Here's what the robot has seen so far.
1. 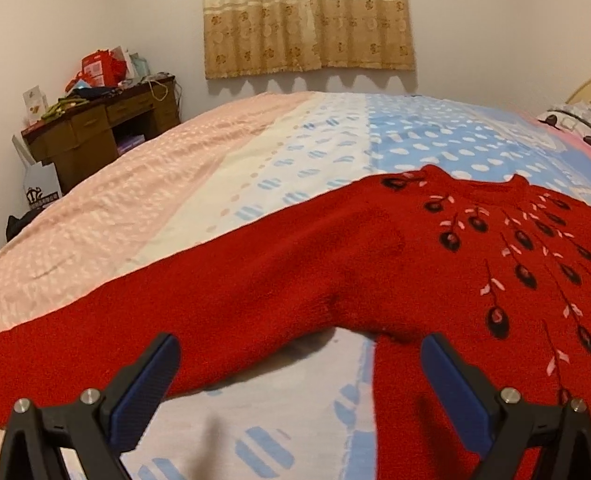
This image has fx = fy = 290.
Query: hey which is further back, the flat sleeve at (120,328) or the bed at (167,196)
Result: bed
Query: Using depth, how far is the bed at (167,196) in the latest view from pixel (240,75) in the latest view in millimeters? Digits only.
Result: 1793
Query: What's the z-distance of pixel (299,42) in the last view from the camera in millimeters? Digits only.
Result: 1519
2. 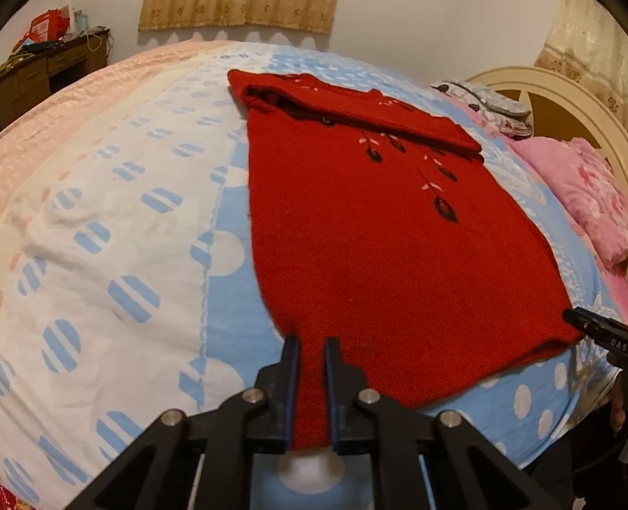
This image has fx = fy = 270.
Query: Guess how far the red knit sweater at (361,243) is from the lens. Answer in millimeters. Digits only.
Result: 156
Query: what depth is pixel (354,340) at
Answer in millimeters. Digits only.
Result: 117
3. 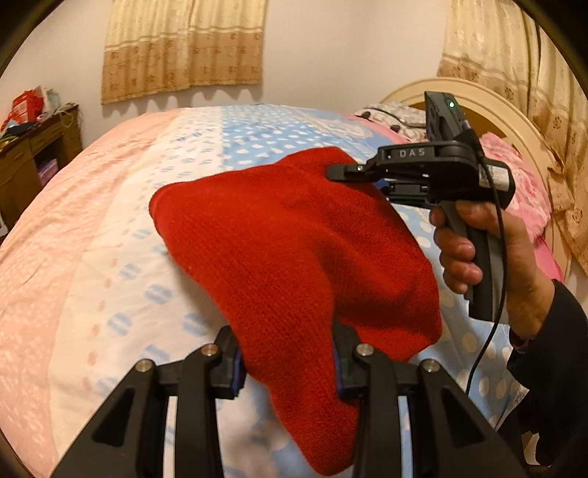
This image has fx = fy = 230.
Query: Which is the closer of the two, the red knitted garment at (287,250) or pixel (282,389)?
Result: pixel (282,389)
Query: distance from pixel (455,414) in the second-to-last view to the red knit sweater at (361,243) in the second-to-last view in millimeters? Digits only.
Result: 110
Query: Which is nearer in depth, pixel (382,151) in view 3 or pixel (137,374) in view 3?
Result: pixel (137,374) in view 3
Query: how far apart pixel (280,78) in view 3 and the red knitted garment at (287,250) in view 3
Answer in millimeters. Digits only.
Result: 2072
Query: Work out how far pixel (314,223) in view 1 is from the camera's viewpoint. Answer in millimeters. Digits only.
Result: 247
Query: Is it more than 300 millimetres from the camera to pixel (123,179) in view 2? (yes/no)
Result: no
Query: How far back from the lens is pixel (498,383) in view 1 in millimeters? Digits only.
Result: 110
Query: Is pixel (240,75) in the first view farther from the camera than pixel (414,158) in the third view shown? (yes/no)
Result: yes
